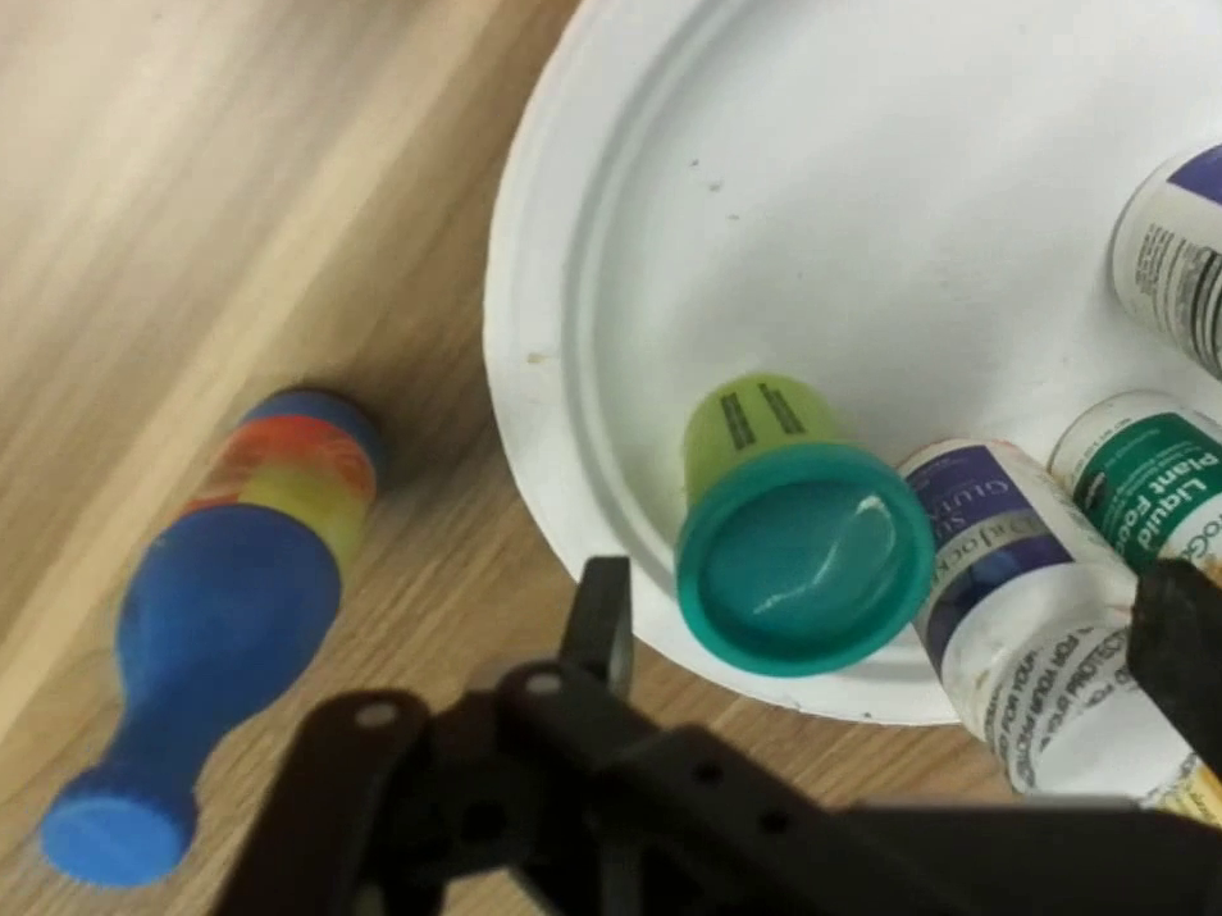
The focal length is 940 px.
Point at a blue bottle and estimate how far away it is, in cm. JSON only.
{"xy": [235, 584], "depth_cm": 14.9}
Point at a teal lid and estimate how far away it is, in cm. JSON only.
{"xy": [803, 548], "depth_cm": 17.3}
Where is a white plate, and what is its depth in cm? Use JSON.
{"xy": [826, 174], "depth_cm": 19.7}
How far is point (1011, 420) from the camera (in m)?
0.234
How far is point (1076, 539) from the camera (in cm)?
19.6
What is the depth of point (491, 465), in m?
0.223
